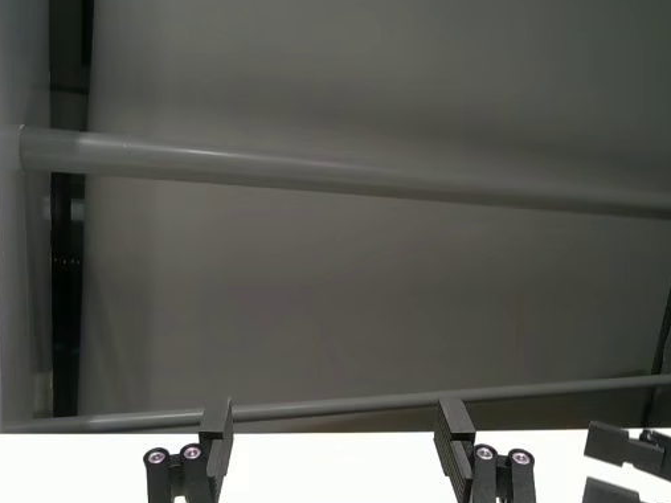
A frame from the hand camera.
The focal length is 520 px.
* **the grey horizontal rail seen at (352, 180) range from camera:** 694 mm
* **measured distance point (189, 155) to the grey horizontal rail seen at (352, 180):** 214 mm
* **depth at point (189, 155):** 603 mm
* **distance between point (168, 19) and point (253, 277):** 414 mm
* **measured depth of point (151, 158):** 586 mm
